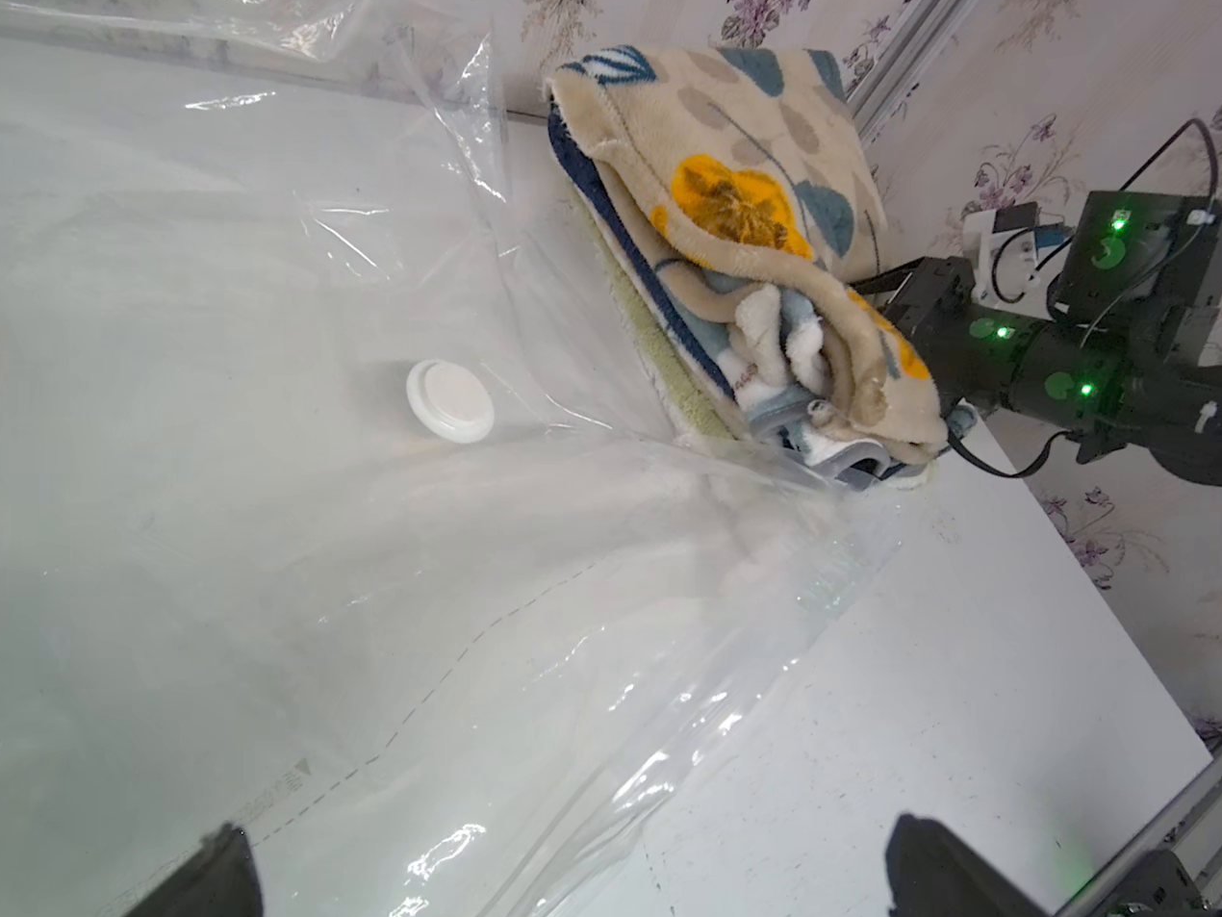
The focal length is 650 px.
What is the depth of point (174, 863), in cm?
25.7
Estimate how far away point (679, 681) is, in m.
0.388
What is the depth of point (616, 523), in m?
0.421
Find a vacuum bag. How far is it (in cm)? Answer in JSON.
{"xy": [71, 439], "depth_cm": 31.4}
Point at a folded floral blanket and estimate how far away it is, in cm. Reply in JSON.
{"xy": [728, 210], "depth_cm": 47.5}
